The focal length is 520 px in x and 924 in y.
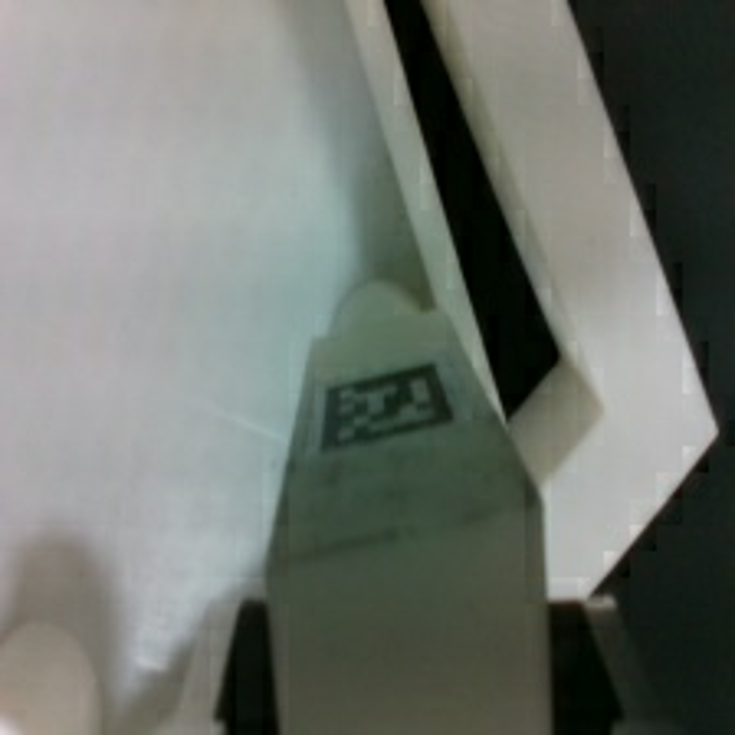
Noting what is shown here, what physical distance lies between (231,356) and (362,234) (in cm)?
4.1

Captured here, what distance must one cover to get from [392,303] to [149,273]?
6.6 cm

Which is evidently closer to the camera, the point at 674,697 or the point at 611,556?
the point at 611,556

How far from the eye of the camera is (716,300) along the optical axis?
0.143 meters

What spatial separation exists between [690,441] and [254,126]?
0.114 meters

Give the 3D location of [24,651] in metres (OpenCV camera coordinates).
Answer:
(-0.097, 0.045, 0.144)

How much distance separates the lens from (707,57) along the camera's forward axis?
0.134m

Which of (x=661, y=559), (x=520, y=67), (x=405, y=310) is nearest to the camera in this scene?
(x=520, y=67)

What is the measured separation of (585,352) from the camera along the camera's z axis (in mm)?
116

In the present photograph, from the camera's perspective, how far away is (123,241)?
0.456 ft

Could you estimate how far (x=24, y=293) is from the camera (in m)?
0.141

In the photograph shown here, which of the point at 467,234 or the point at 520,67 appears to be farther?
the point at 467,234

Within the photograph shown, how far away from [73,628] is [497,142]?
12.8cm

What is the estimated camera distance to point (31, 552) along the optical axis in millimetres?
143

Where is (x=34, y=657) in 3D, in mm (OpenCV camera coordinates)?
(-94, 46, 144)

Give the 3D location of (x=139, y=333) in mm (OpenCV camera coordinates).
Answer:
(-64, -4, 142)

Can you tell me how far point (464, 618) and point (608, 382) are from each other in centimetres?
7.5

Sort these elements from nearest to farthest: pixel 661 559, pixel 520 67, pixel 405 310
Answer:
pixel 520 67 → pixel 405 310 → pixel 661 559

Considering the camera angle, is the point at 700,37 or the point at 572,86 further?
the point at 700,37

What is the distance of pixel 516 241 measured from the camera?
120 millimetres

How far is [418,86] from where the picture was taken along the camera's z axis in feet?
0.413

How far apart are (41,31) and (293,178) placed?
0.067 metres

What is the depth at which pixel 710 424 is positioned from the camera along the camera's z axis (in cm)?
11.8
